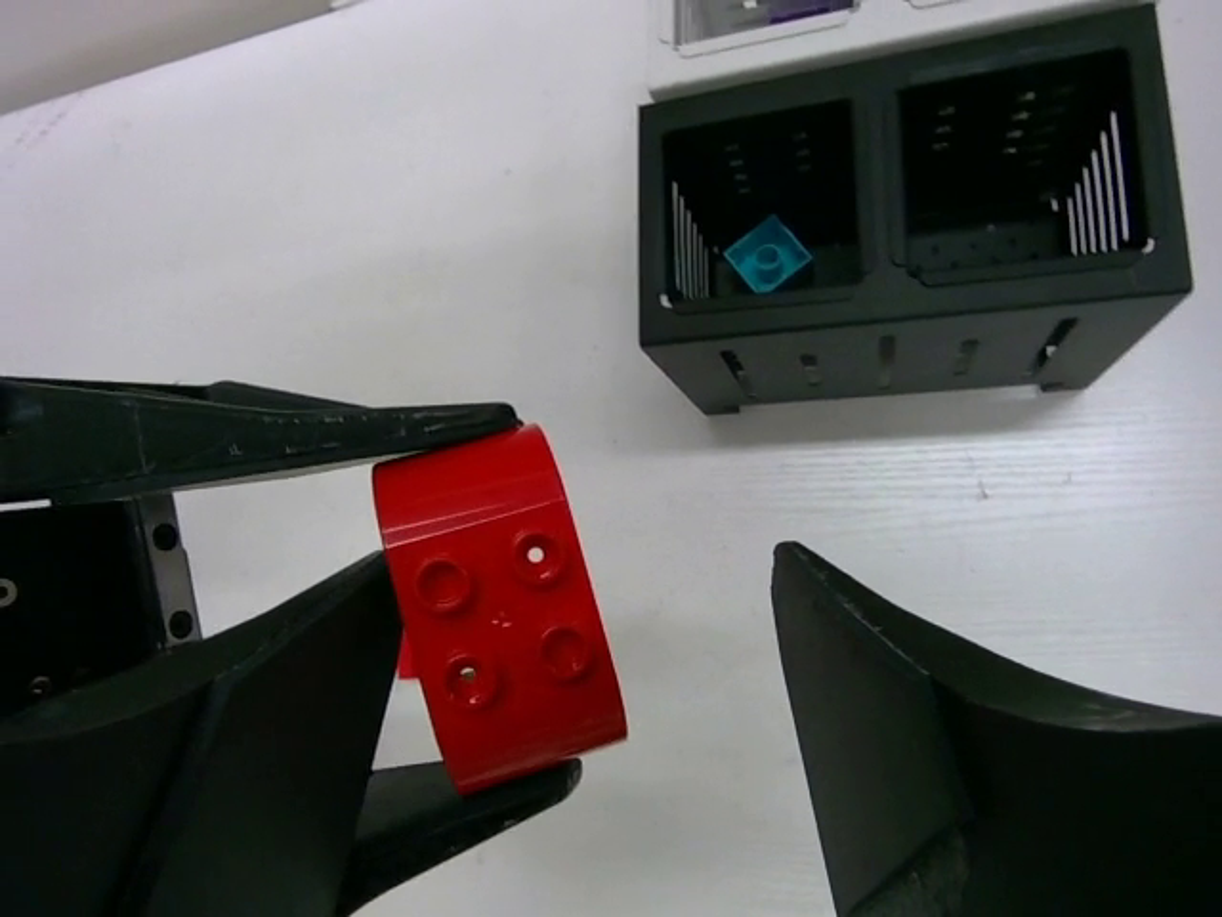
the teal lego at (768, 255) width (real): 32 mm
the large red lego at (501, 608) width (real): 32 mm
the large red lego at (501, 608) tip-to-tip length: 58 mm
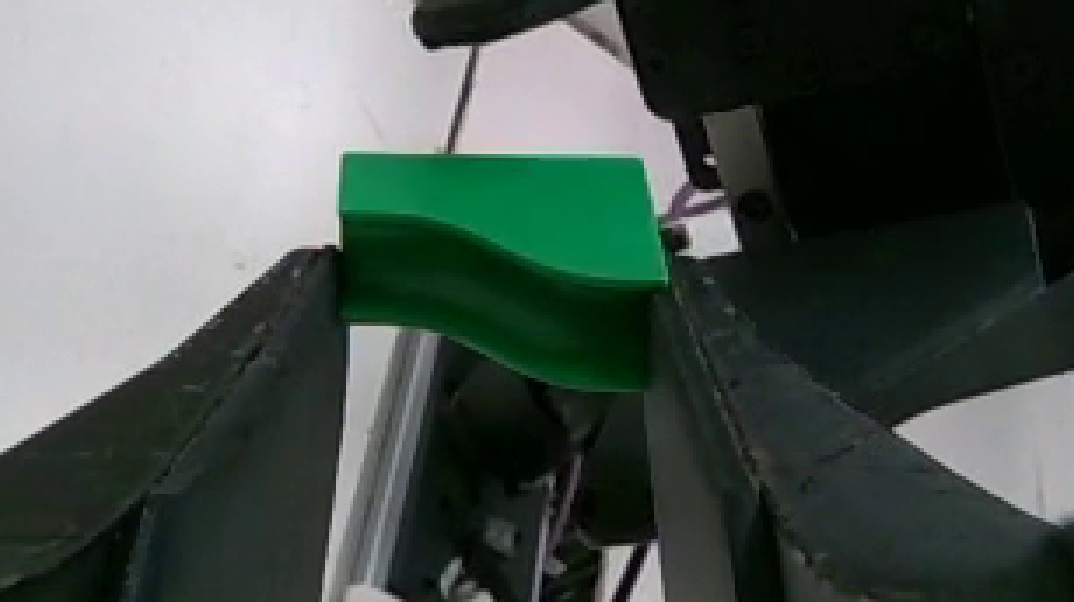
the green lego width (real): 22 mm
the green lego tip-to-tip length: 33 mm
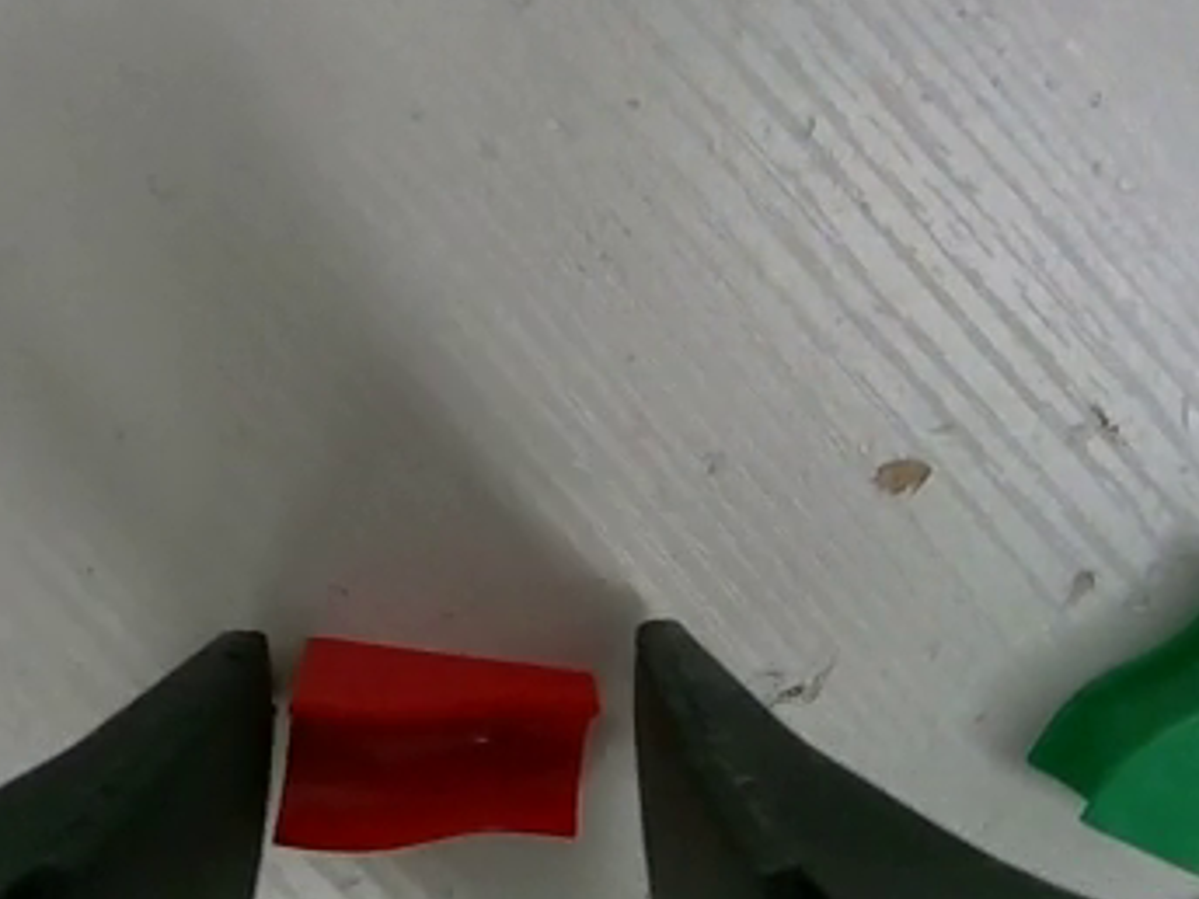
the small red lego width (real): 20 mm
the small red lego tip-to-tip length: 32 mm
